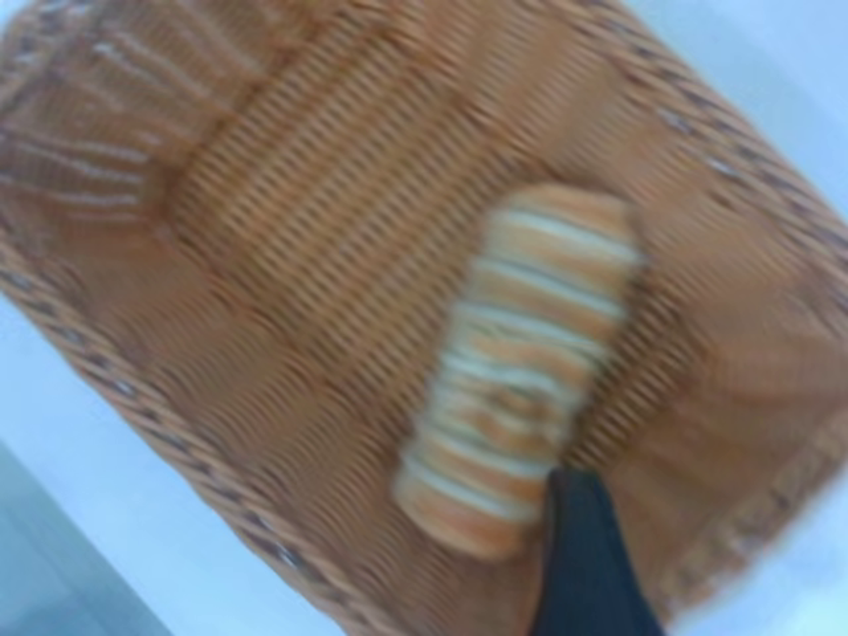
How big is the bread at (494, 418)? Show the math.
Real size ~ 14.1 cm
Endpoints: (442, 543), (589, 193)
Size in pixels = sqrt((589 - 442)**2 + (543 - 193)**2) = 380 px
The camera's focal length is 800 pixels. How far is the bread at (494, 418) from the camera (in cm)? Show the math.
Distance from the camera = focal length * real size / size in pixels = 800 * 14.1 / 380 = 29.7 cm
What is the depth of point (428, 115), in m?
0.341
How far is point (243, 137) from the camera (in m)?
0.348
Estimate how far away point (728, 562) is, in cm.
25.2
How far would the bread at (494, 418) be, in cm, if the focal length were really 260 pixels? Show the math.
Distance from the camera = focal length * real size / size in pixels = 260 * 14.1 / 380 = 9.6 cm
